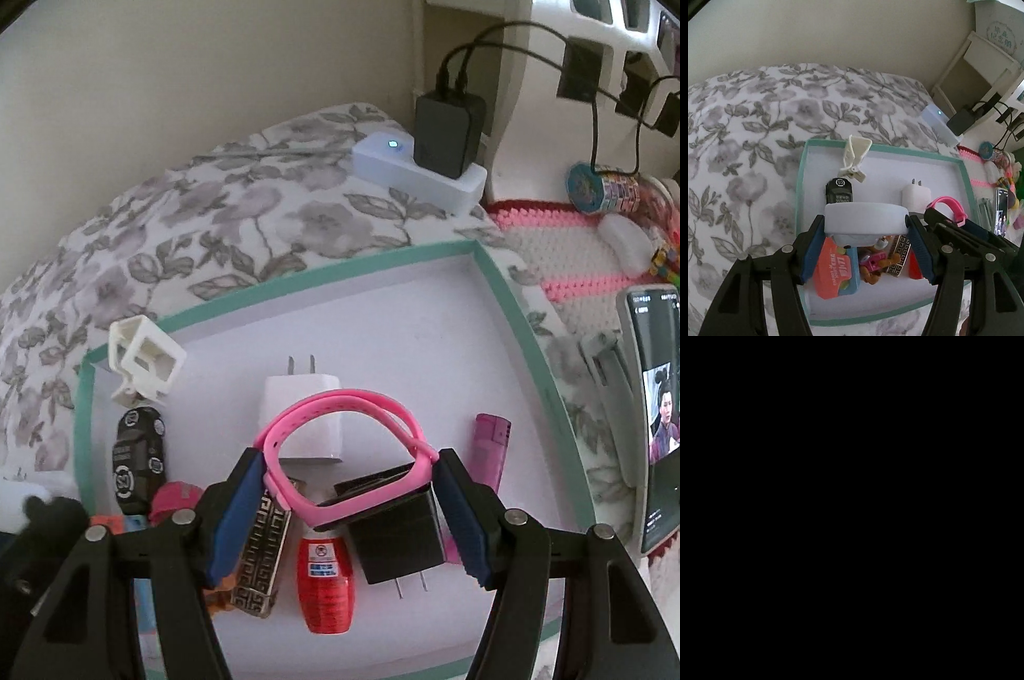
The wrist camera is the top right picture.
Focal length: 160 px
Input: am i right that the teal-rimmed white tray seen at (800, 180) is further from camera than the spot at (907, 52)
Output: no
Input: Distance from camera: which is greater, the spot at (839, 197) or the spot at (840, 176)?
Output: the spot at (840, 176)
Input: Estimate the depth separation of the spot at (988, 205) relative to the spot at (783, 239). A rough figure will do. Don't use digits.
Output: ten centimetres
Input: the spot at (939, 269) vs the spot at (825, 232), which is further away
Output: the spot at (825, 232)
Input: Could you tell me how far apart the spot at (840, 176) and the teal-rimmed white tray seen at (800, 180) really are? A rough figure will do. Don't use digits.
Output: five centimetres
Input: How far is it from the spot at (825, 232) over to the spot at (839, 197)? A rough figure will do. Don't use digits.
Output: nine centimetres
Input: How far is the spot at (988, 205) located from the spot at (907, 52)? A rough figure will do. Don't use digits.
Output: fifty centimetres
